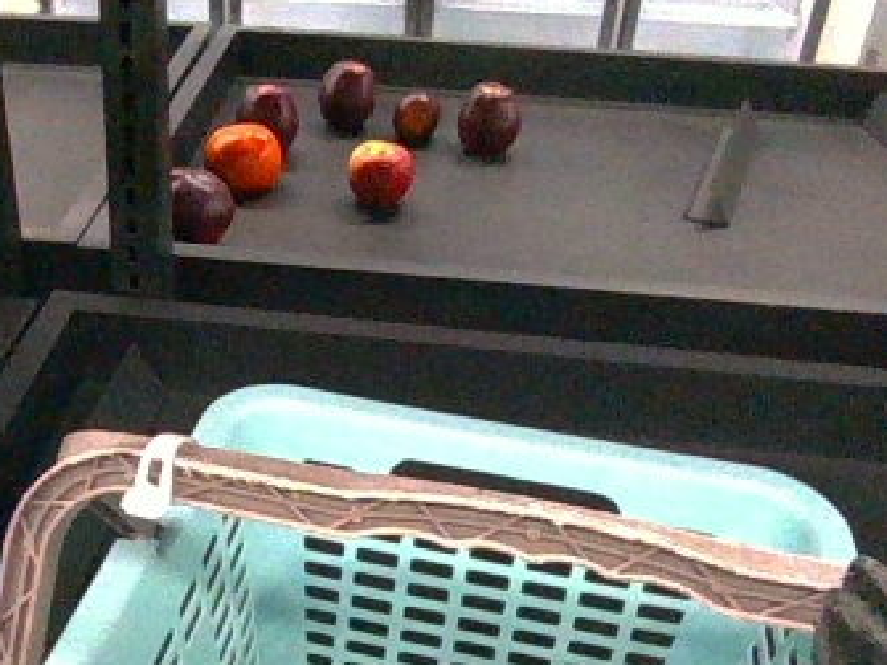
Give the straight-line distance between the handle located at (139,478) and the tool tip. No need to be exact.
19 cm
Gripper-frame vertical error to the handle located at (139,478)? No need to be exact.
down by 10 cm
